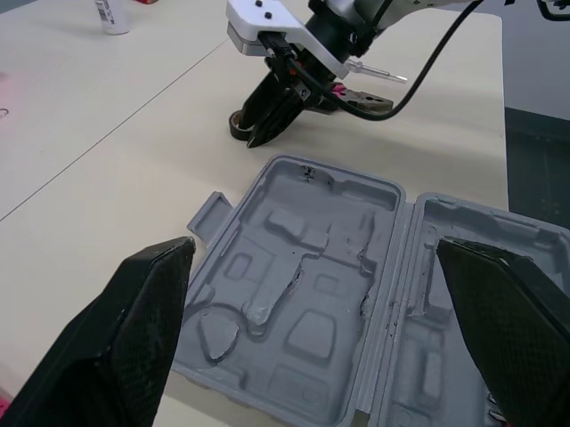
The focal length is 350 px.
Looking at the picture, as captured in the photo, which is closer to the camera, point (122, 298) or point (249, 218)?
point (122, 298)

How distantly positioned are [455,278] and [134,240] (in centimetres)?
23.8

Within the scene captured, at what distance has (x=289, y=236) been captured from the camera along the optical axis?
0.864ft

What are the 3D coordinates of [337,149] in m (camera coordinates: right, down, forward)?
(0.052, -0.065, 0.351)

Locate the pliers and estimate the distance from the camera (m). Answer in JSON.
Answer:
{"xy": [357, 94], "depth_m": 0.400}

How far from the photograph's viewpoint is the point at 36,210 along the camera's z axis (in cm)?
28.8

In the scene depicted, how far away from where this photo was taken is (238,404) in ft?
0.634

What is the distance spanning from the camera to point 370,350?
0.670ft

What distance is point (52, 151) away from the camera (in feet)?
1.116

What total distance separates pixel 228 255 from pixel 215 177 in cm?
9.5

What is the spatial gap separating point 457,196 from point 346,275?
0.140 meters

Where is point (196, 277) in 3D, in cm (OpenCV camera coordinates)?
(-5.9, 4.1, 23.1)

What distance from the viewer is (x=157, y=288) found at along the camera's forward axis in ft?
0.238

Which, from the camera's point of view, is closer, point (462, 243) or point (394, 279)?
point (462, 243)

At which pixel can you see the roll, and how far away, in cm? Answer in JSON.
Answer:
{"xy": [239, 124], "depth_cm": 35.9}

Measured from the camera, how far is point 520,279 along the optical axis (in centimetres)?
6.8

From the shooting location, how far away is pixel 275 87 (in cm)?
31.2

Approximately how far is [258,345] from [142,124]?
27.5cm
